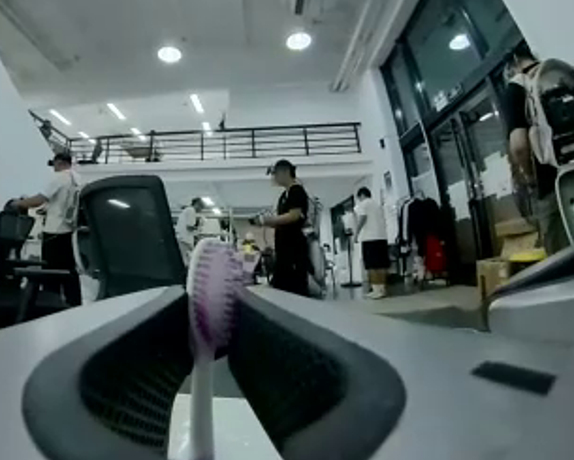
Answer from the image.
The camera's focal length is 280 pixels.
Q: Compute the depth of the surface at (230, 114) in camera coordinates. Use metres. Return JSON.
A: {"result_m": 6.68}
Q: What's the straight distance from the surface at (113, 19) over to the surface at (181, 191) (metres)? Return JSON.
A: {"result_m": 4.41}
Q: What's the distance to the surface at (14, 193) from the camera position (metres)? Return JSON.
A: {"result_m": 2.75}
